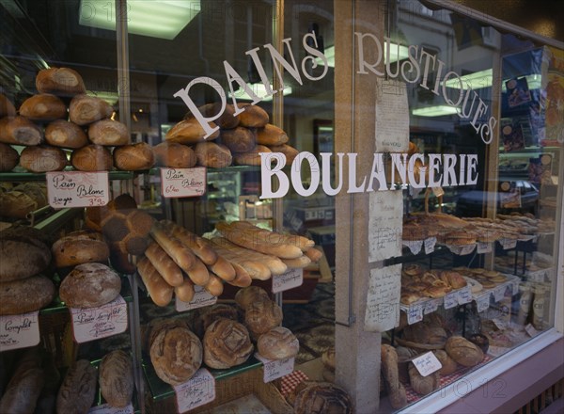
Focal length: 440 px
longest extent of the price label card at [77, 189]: 0.2 metres
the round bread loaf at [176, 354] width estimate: 0.2 metres
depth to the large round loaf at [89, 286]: 1.4 metres
